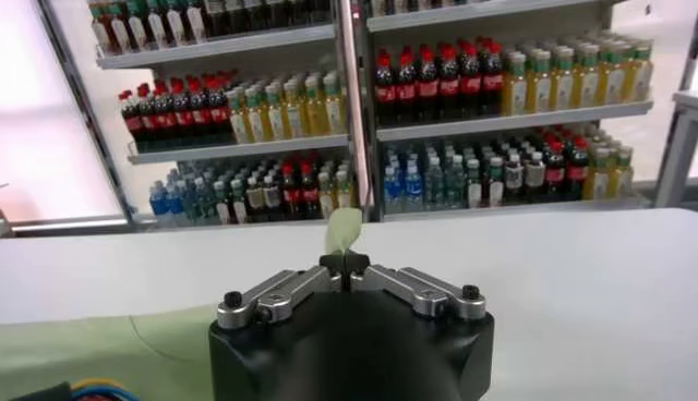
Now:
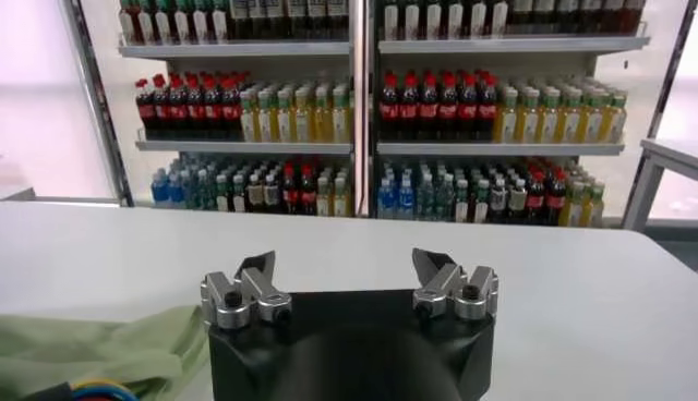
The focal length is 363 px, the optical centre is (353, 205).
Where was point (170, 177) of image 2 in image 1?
[168, 188]
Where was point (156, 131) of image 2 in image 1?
[147, 143]
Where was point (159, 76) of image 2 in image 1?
[144, 85]
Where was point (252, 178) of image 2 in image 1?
[250, 181]
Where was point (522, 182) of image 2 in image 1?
[539, 155]
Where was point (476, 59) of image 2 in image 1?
[476, 25]
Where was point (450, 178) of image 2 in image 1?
[460, 159]
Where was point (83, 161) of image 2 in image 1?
[87, 180]
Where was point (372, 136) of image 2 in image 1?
[370, 123]
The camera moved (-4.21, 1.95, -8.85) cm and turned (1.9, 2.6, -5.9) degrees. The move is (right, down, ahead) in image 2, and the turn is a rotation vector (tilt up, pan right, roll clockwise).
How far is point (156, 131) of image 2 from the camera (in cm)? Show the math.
Same point in image 1: (147, 143)
Lens distortion: small
Corrected for the turn = (147, 143) rotated by (-1.9, -2.6, 5.9) degrees = (133, 132)
Parallax in x = 133 − 156 = -23 px
Pixels from centre = 133 − 353 = -220 px
Depth = (focal length × move right − pixels from centre × move ahead) ÷ parallax = (363 × (-4.21) − (-220) × (-8.85)) ÷ (-23) = (-1528.23 − 1947) ÷ (-23) = -3475.23 ÷ (-23) = 151.1 cm
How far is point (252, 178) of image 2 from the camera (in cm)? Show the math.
Same point in image 1: (250, 181)
Lens distortion: small
Corrected for the turn = (250, 181) rotated by (-1.9, -2.6, 5.9) degrees = (235, 181)
Parallax in x = 235 − 252 = -17 px
Pixels from centre = 235 − 353 = -118 px
Depth = (focal length × move right − pixels from centre × move ahead) ÷ parallax = (363 × (-4.21) − (-118) × (-8.85)) ÷ (-17) = (-1528.23 − 1044.3) ÷ (-17) = -2572.53 ÷ (-17) = 151.3 cm
